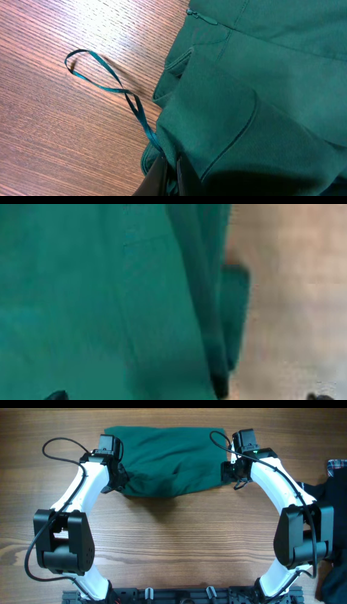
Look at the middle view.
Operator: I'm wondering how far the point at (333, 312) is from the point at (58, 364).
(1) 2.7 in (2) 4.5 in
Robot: (2)
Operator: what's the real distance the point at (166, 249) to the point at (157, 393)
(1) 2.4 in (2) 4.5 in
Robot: (1)
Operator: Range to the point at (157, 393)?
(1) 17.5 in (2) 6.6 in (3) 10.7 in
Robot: (2)
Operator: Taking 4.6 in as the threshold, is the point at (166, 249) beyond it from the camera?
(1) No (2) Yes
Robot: (2)
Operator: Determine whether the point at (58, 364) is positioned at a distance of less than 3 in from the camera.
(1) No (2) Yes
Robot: (1)
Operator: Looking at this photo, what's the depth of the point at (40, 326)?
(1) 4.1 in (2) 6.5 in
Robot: (2)
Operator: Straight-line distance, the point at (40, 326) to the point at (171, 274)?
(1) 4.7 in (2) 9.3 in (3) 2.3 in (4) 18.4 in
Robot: (3)
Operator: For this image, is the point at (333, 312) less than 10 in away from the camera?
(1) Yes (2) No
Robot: (1)
